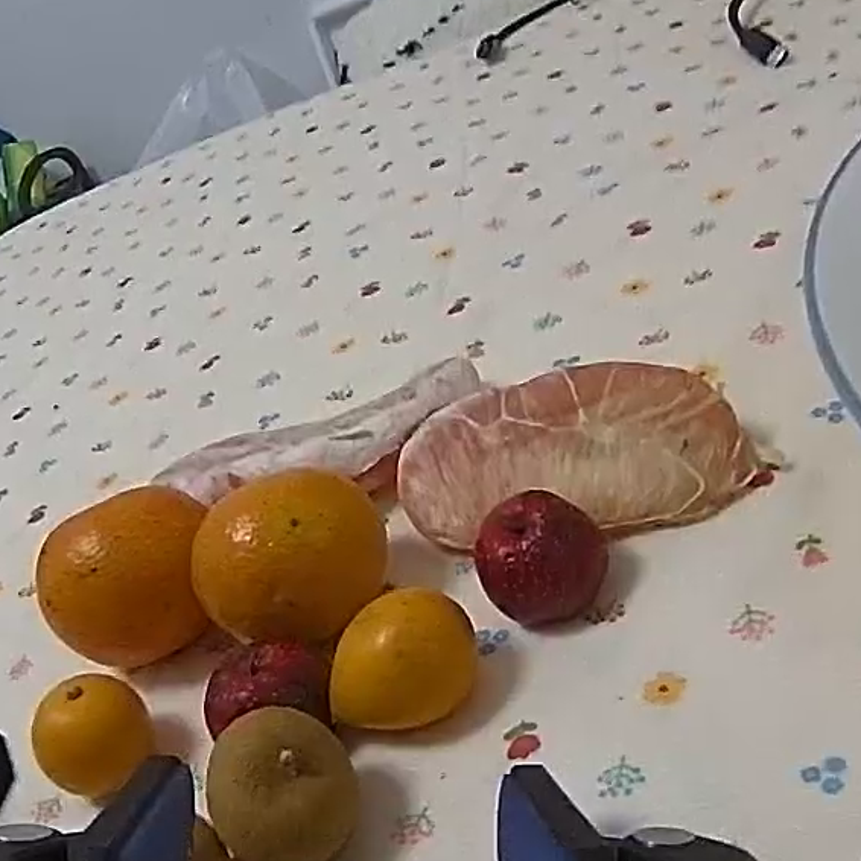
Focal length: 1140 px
<question>If pixels are streamed from the bottom row upward, does the brown-green fruit near (280, 775) arrive after the red fruit near (542, 548)? Format: JSON</question>
<answer>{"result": "no"}</answer>
<question>Moving your eyes downward from the top of the picture, which do you hit first: the brown-green fruit near (280, 775) or the yellow fruit near (289, 555)? Format: JSON</question>
<answer>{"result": "the yellow fruit"}</answer>
<question>Would a gripper moving from the red fruit near (542, 548) to the brown-green fruit near (280, 775) need to go leftward in the frame? Format: JSON</question>
<answer>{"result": "yes"}</answer>
<question>In Hebrew reading order, which of the red fruit near (542, 548) or the brown-green fruit near (280, 775) would be read first? Format: JSON</question>
<answer>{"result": "the red fruit"}</answer>
<question>The yellow fruit near (289, 555) should sit in the middle of the final image. Trimming is not allowed, only adding canvas: which side, right or left? Format: JSON</question>
<answer>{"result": "left"}</answer>
